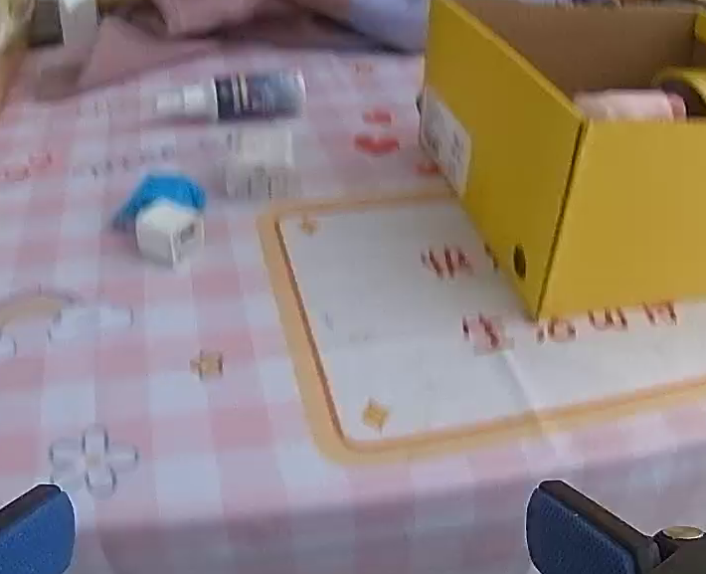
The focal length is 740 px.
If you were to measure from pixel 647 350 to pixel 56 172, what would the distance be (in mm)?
406

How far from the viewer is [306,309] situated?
1.273 ft

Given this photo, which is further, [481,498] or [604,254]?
[604,254]

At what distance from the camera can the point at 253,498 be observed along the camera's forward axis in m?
0.292

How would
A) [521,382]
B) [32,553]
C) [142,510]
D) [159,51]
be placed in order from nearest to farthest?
[32,553]
[142,510]
[521,382]
[159,51]

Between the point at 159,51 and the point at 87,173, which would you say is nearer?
the point at 87,173

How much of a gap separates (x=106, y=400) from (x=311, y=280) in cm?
13.4

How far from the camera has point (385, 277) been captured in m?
0.415

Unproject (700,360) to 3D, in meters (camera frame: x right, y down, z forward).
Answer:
(0.190, 0.039, 0.373)

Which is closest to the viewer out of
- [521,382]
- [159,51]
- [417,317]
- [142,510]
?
[142,510]

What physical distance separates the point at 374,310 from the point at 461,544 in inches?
5.14

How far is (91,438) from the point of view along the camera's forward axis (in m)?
0.310

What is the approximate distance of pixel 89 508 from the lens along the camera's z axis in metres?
0.280

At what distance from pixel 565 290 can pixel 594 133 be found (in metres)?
0.094

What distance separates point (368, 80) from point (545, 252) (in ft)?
1.096

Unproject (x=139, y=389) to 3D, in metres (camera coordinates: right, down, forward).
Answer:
(-0.100, 0.048, 0.337)

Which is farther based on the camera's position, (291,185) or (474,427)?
(291,185)

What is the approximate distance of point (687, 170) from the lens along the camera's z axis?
346 mm

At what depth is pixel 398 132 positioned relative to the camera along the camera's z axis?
56.2cm

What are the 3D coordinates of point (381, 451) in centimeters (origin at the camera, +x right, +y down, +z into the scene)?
(1.3, 7.1, 31.6)

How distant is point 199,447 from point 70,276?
0.502 ft

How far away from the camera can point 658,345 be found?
1.246 ft

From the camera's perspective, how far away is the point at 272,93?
559 millimetres
